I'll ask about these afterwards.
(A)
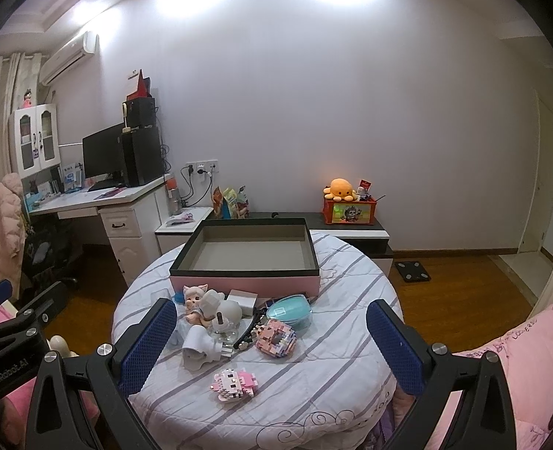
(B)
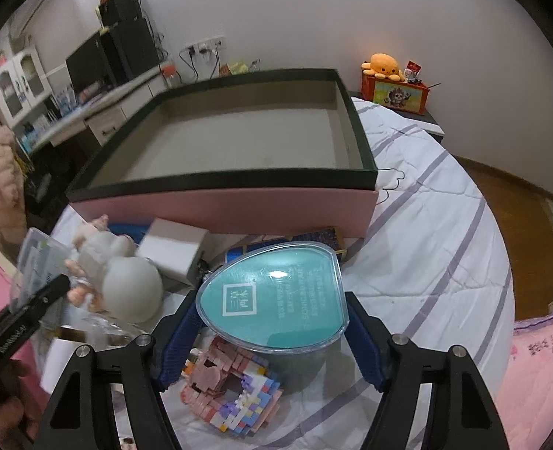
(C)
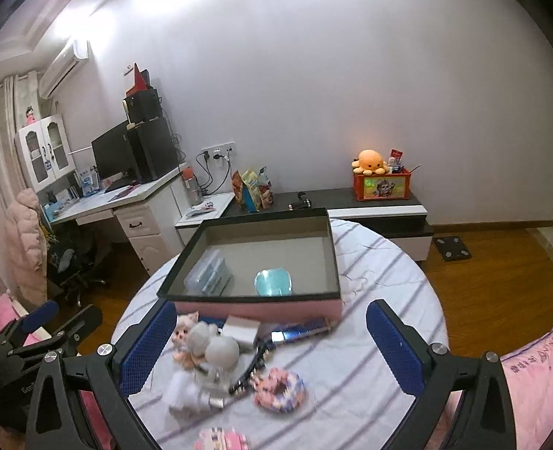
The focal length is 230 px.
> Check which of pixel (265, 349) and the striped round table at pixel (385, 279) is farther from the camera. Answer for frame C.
the striped round table at pixel (385, 279)
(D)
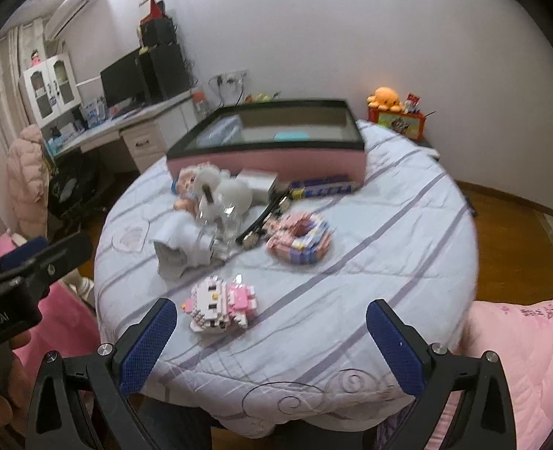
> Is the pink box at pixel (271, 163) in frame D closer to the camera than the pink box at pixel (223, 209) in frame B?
no
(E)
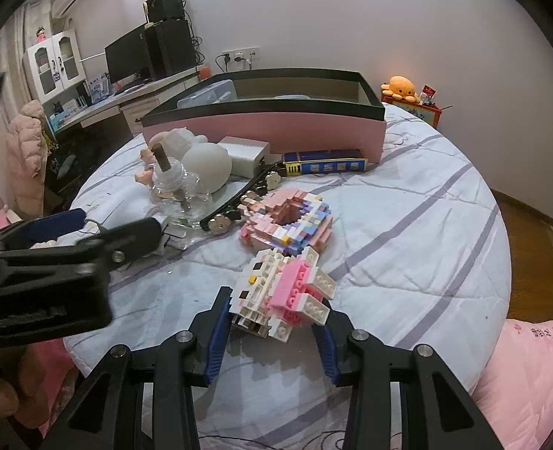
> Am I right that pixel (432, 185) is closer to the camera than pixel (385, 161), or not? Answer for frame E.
yes
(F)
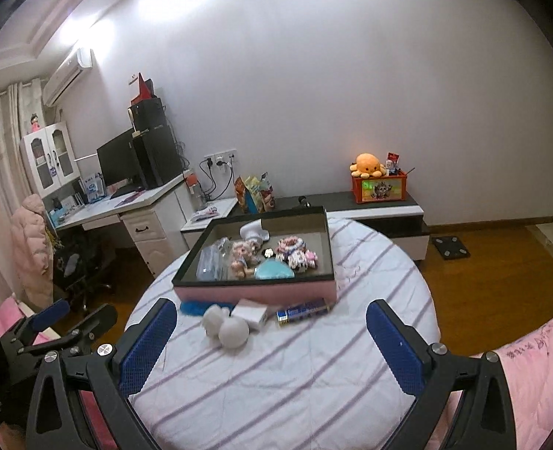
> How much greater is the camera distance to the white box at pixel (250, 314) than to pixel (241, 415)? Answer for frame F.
roughly 5.0 inches
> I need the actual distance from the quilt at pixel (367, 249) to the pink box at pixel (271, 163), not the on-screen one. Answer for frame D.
roughly 6.3 inches
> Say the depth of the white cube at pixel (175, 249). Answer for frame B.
roughly 5.7 inches
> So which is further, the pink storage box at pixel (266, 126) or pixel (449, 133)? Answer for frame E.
pixel (449, 133)
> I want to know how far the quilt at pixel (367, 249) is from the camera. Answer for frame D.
roughly 7.8 inches
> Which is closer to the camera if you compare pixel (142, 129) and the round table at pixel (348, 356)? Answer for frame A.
the round table at pixel (348, 356)
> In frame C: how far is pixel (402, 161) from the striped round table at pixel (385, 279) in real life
roughly 48.5 inches
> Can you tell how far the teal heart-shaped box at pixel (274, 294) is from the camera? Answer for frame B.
roughly 3.8 inches
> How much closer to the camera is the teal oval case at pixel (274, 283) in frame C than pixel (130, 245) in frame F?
69.5 inches
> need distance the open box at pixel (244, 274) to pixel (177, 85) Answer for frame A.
roughly 60.5 inches
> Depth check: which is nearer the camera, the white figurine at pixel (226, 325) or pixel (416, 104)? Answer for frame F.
the white figurine at pixel (226, 325)
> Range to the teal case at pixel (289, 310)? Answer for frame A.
roughly 13.1 inches
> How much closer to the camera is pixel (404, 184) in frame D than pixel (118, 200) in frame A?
31.3 inches
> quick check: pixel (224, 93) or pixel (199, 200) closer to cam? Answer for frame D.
pixel (199, 200)
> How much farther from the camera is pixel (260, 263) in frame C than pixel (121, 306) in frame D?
9.8 inches
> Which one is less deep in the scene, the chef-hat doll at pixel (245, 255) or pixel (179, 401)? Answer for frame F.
pixel (179, 401)
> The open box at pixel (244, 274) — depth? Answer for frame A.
roughly 15.2 inches
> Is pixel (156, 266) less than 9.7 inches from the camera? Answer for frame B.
yes
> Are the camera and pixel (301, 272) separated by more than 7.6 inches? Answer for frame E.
no
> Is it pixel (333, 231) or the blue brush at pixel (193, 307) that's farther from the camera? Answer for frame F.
pixel (333, 231)
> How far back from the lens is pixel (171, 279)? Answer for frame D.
roughly 7.8 inches
